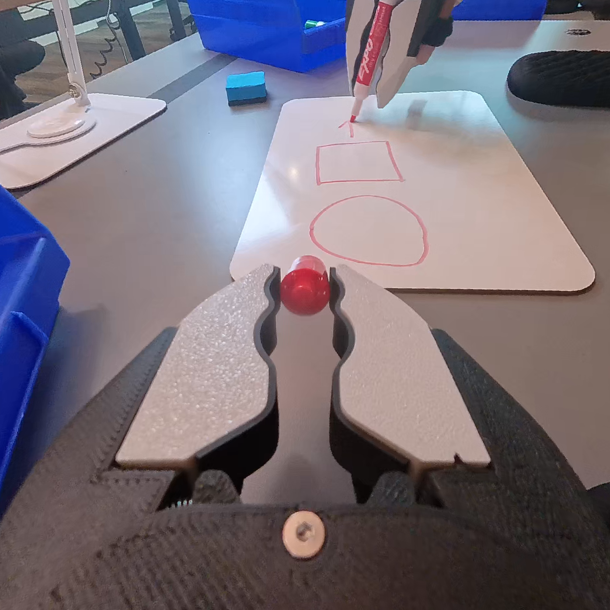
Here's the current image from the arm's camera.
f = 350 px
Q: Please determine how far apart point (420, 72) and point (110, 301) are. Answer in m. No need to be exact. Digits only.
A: 0.48
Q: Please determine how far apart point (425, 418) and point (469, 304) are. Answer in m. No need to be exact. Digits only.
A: 0.16
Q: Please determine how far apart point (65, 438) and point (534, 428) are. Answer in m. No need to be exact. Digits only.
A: 0.09
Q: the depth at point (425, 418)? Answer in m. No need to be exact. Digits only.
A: 0.07
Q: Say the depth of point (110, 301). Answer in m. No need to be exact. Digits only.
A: 0.23
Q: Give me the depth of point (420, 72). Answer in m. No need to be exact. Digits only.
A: 0.47
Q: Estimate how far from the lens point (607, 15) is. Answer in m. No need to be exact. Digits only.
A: 0.67
